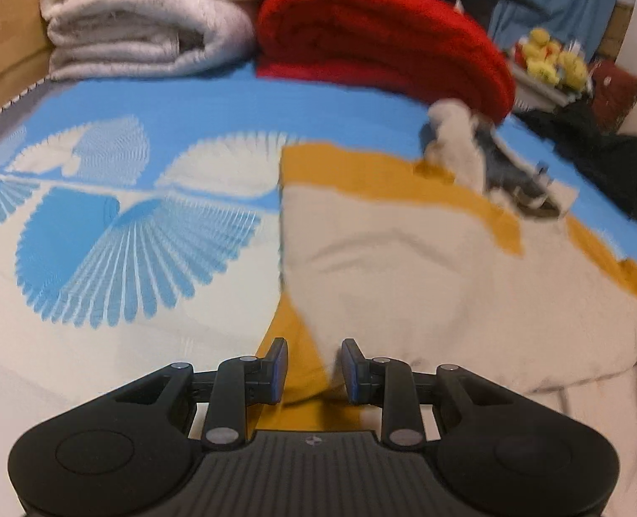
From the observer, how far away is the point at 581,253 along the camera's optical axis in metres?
0.362

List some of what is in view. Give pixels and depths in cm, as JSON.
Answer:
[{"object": "blue patterned bed sheet", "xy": [157, 116], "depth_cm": 40.5}, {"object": "red blanket", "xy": [380, 36], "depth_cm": 47.7}]

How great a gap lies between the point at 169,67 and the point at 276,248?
1.706 ft

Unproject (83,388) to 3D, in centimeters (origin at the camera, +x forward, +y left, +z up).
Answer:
(15.7, 16.4, -8.8)

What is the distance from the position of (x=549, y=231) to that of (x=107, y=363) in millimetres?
543

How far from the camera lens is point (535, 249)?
32.8cm

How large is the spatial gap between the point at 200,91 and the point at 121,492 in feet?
1.935

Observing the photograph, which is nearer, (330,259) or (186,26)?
(330,259)

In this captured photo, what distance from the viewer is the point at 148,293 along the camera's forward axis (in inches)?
8.53

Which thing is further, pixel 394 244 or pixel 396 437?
pixel 394 244

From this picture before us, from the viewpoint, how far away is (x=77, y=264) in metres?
0.218

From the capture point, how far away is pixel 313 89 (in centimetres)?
54.6

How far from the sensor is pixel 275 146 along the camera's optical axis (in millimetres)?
380

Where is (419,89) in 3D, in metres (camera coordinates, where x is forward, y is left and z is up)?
(0.574, -0.216, 0.365)

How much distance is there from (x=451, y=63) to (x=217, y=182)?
1.729 feet

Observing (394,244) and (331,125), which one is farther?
(331,125)

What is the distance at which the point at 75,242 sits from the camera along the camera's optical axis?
233 mm

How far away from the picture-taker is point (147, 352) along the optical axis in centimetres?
18.7
